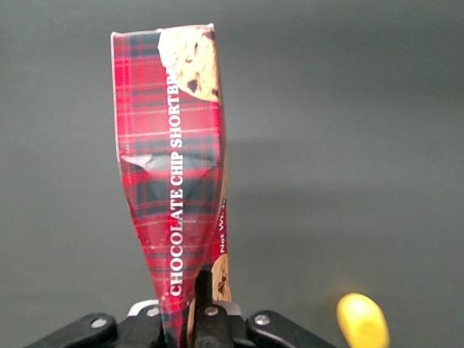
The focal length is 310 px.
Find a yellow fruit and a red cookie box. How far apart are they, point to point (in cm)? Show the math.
Yellow fruit: at (362, 324), depth ≈ 40.2 cm
Red cookie box: at (174, 179), depth ≈ 10.1 cm
Gap in the image plane ≈ 28.0 cm
Depth gap = 40.2 − 10.1 = 30.1 cm
Total distance = √(gap in the image plane² + depth gap²) = √(28.0² + 30.1²) = 41.1 cm
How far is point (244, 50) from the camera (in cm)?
40.6
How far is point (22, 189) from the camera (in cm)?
44.7
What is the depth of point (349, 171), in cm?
41.3
